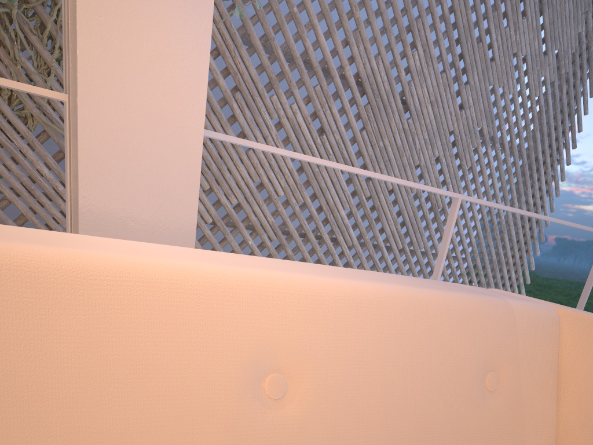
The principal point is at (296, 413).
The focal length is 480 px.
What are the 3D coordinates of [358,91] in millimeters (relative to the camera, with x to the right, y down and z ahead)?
(314, -1644, 2428)

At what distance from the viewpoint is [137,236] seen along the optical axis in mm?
627

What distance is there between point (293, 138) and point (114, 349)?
2423 mm

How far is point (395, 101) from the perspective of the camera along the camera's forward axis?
2578 millimetres

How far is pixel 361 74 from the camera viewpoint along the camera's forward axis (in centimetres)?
240

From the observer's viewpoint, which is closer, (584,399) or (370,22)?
(584,399)

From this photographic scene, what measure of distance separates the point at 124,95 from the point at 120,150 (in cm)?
6

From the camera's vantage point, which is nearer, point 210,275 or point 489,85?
point 210,275

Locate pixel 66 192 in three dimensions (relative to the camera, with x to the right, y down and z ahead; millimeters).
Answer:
(-334, -321, 691)

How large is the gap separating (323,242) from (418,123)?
0.86 meters

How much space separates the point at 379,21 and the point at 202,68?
3.93m

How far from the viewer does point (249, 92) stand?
2149 mm

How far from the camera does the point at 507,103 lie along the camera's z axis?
304 centimetres

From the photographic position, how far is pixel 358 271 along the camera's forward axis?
1.57ft

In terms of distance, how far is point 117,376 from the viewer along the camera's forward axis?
0.30 metres

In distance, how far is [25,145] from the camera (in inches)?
69.6

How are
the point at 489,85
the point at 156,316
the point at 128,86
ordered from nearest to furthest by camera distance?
1. the point at 156,316
2. the point at 128,86
3. the point at 489,85

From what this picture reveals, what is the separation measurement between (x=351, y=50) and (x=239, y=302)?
2645 mm

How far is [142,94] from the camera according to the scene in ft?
1.86

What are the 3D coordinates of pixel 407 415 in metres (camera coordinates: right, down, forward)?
(0.10, 0.00, 0.42)

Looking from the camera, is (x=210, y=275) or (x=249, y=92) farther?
(x=249, y=92)

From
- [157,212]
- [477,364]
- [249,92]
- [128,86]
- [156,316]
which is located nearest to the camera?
[156,316]

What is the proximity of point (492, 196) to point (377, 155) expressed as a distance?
4.00 feet
